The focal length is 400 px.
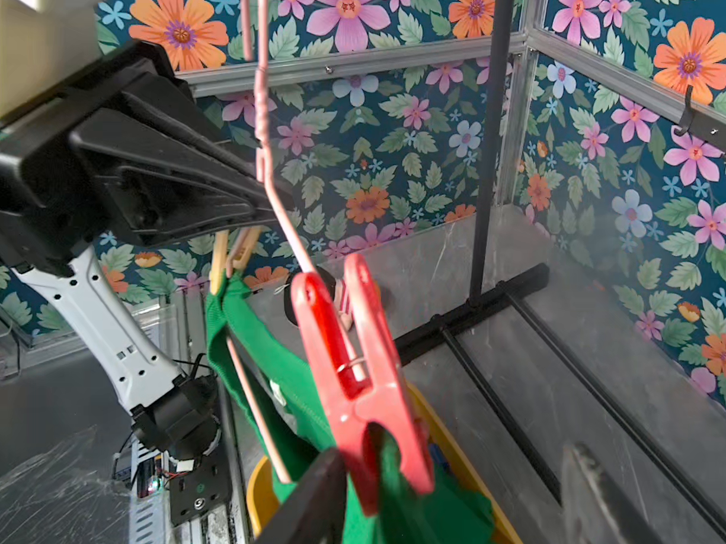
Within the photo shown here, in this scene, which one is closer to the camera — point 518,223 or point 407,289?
point 407,289

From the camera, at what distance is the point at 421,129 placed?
854mm

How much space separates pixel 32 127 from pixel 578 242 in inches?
35.05

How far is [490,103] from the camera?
47.5 centimetres

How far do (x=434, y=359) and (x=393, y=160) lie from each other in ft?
1.367

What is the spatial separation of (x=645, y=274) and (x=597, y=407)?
0.259 metres

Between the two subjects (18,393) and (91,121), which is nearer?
(91,121)

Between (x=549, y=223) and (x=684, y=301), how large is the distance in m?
0.345

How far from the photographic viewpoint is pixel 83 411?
754 mm

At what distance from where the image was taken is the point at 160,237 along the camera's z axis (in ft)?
0.744

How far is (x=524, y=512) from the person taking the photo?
83 mm

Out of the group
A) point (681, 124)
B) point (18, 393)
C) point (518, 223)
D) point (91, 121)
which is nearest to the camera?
point (91, 121)

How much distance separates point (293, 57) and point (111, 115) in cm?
56.5

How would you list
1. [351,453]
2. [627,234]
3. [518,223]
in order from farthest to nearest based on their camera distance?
1. [518,223]
2. [627,234]
3. [351,453]

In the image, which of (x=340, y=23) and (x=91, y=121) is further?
(x=340, y=23)

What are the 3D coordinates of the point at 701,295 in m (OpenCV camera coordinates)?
(0.576, 0.041, 0.582)

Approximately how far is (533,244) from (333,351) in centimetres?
91.6

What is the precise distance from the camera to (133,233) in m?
0.221

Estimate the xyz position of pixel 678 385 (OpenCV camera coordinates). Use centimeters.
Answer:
(56.7, 19.3, 63.4)

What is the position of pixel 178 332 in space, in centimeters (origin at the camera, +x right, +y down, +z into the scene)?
(-33.1, 10.2, 84.6)

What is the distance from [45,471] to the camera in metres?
0.695

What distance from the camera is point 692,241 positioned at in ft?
1.860

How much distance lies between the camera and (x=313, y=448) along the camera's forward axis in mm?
220
